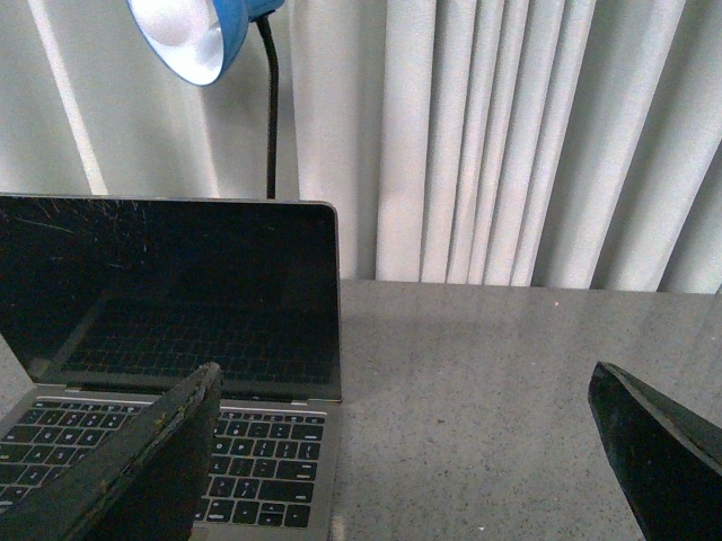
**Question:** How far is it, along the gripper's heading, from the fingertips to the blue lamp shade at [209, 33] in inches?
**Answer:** 13.1 inches.

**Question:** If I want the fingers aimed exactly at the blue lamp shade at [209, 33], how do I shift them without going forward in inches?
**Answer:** Left 5.2 inches / up 2.3 inches.

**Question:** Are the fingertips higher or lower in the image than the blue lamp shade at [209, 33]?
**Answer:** Lower.

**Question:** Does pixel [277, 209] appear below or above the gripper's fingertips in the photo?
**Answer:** Above.

